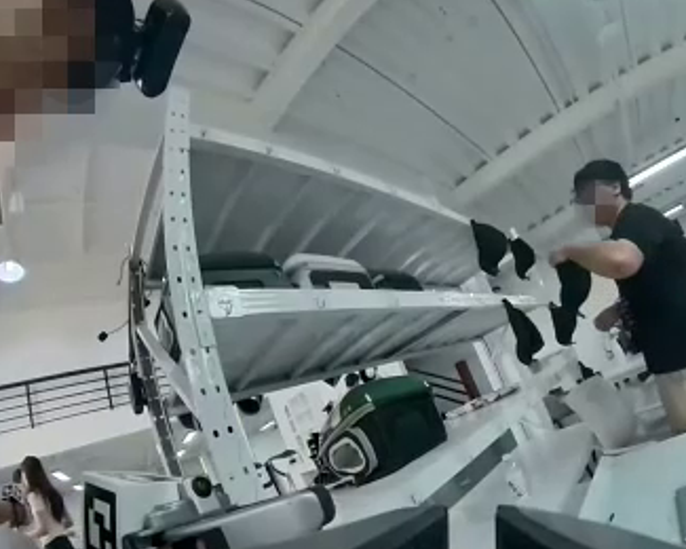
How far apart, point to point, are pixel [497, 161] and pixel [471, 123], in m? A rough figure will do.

0.54 m.

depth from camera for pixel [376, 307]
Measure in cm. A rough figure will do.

75 cm.

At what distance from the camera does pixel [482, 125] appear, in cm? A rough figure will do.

232 cm.

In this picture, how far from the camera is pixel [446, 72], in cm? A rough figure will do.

186 cm.

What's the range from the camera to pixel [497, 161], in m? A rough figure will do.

2.63 m.

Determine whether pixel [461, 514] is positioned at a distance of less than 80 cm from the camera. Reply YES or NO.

NO.

